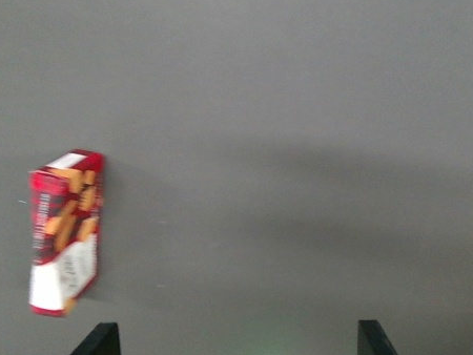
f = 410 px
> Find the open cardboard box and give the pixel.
no open cardboard box in view
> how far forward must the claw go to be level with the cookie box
about 35.6 centimetres
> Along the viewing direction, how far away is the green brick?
green brick not found
